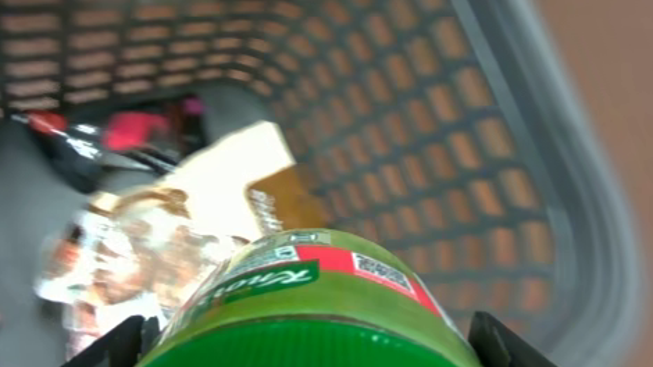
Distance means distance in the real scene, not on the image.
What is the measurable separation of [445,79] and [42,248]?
0.980 ft

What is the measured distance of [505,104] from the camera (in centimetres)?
25.5

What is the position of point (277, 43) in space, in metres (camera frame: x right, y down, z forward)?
(-0.041, -0.114, 0.365)

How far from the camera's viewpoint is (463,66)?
10.33 inches

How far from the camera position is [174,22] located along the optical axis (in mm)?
301

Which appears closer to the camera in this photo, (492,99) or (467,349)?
(467,349)

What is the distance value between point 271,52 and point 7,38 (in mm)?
193

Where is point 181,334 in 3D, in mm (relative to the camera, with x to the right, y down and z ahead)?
(-23, 24, 70)

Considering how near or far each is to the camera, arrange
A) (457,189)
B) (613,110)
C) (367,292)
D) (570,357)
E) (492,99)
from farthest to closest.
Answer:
(613,110)
(457,189)
(492,99)
(570,357)
(367,292)

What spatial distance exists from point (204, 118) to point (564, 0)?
426 mm

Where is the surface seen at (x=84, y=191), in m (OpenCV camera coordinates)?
(-0.185, 0.006, 0.335)

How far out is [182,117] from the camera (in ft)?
1.259

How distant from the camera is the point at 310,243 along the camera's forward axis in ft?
0.329

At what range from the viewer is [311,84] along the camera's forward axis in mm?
353

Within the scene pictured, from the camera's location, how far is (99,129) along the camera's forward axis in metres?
0.328

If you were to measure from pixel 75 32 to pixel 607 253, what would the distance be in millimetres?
329

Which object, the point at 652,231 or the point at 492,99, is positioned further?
the point at 652,231

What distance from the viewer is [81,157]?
1.047 feet

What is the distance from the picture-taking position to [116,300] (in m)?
0.299

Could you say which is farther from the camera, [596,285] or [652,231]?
[652,231]

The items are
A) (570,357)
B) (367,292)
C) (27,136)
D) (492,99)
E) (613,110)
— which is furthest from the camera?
(613,110)

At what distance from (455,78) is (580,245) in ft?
0.386

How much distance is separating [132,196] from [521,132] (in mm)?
266
